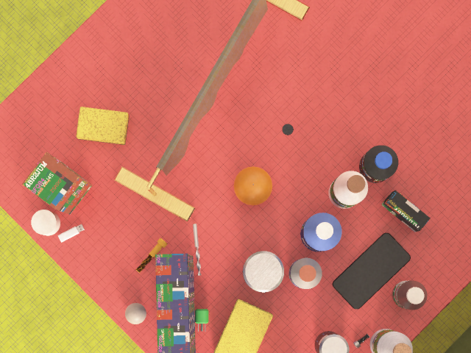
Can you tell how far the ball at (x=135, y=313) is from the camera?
2.22 metres.
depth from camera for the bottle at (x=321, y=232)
It's 2.11 metres away.
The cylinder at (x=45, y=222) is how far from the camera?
It's 2.22 metres away.
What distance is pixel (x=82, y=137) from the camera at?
That's 2.26 metres.
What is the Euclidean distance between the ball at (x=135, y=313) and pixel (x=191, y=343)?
About 0.19 metres apart.
